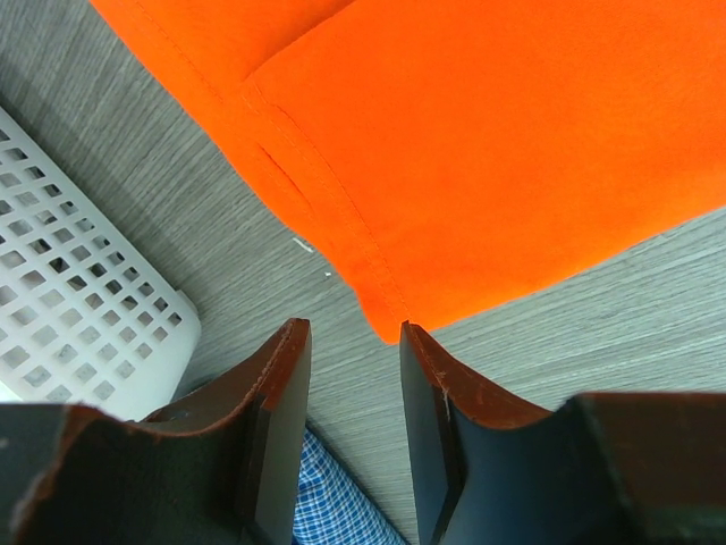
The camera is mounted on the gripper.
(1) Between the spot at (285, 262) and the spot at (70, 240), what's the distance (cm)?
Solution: 9.9cm
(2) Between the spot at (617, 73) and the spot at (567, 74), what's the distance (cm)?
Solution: 1.3cm
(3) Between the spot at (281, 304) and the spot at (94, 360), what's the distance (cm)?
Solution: 8.7cm
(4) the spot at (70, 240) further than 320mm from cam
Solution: no
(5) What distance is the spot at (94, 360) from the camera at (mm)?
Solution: 186mm
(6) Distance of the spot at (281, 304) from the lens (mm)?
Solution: 233mm
